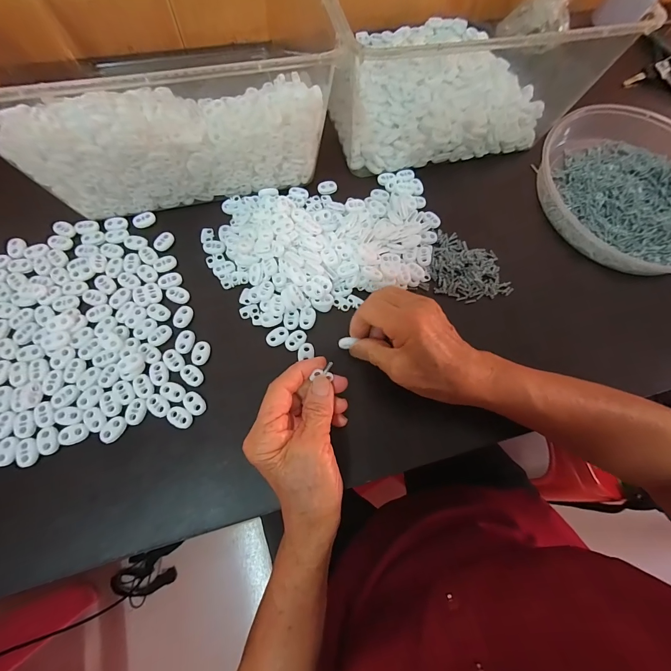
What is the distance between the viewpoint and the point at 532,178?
0.41 metres

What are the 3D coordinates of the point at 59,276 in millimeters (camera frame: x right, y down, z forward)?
(-270, -57, 317)

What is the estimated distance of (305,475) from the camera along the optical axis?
0.22 metres

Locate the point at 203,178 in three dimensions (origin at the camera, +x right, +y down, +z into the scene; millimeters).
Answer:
(-134, -159, 329)

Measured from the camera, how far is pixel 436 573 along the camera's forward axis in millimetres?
270

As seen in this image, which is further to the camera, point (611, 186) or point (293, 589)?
point (611, 186)

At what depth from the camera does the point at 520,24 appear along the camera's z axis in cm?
45.7

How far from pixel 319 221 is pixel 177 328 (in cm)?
18.1

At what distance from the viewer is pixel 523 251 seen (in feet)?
1.22

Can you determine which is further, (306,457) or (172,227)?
(172,227)

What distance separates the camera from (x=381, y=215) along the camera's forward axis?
362 mm

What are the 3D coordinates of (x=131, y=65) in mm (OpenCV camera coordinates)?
(-281, -371, 447)

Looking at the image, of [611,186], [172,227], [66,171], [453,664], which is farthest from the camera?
[611,186]

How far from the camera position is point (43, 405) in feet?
0.91

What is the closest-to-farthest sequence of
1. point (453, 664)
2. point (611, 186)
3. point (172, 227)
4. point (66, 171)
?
point (453, 664) → point (66, 171) → point (172, 227) → point (611, 186)

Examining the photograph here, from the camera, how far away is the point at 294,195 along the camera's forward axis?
36.9 centimetres

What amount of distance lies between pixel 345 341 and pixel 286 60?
0.729 ft

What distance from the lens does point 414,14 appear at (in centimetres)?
49.8

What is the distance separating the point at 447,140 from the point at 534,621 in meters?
0.44

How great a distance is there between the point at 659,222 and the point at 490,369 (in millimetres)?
321

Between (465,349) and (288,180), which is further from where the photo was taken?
(288,180)

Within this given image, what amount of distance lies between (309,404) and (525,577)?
200 mm

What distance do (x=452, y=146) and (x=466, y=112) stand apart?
0.04 m
